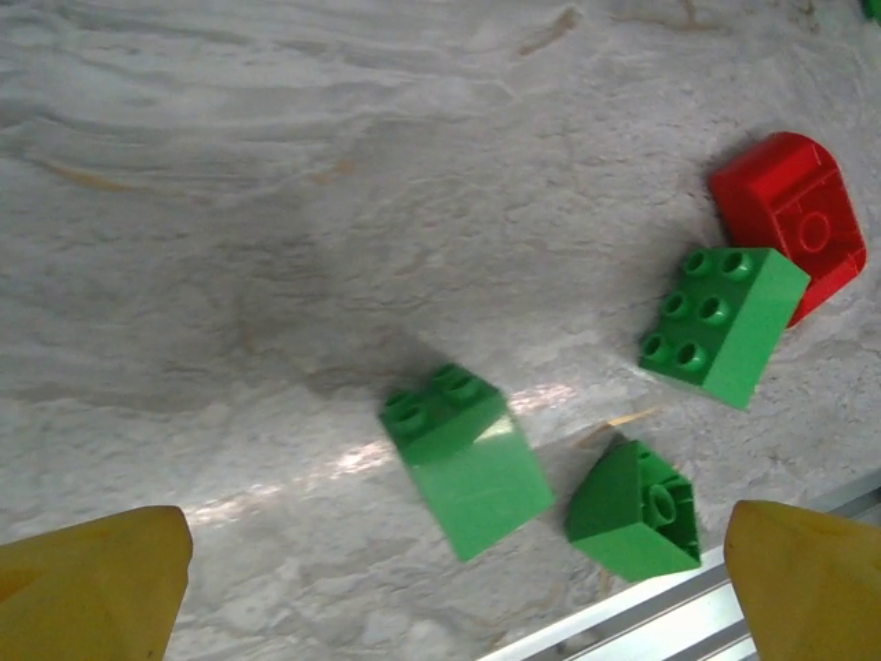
Q1. If a text caption were centered exactly between the green brick @ 631,522 and the green lego @ 460,441, on which side of the caption would the green lego @ 460,441 be: right or left?
A1. left

Q2. If this image were rotated 180 degrees, on which side of the green brick @ 631,522 would the green lego @ 460,441 be, left or right?
A2. right

